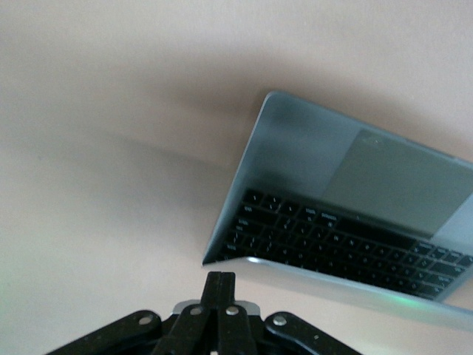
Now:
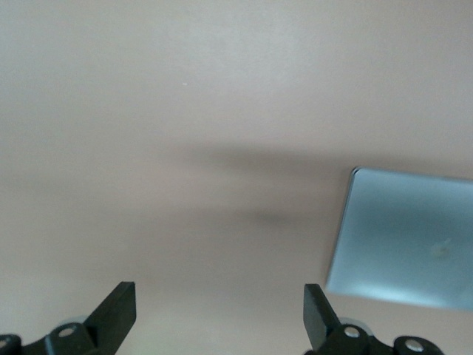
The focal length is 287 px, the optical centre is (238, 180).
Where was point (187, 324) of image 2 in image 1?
out of view
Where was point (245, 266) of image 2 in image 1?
[80, 216]
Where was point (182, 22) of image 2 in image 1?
out of view
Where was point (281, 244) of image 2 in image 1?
[135, 194]
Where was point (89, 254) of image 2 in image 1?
out of view
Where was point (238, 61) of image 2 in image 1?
out of view
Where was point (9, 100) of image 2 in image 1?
out of view
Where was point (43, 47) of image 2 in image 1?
out of view
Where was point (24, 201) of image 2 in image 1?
out of view
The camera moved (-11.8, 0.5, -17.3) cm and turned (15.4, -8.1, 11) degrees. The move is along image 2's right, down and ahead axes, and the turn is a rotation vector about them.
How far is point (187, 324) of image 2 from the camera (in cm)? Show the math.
Same point in image 1: out of view, so can't triangulate
Estimated depth ≈ 50.6 cm
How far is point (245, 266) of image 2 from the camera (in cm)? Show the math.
Same point in image 1: (80, 216)
Lens distortion: small
Corrected for the turn = (80, 216) rotated by (-15.4, 8.1, -11) degrees = (136, 321)
Disparity in x = 136 - 245 = -109 px
Pixels from centre = 136 - 238 = -102 px
Depth = (focal length · move right - pixels from centre · move ahead) / disparity = (287 · (-11.8) - (-102) · (-17.3)) / (-109) = (-3386.6 - 1764.6) / (-109) = -5151.2 / (-109) = 47.3 cm
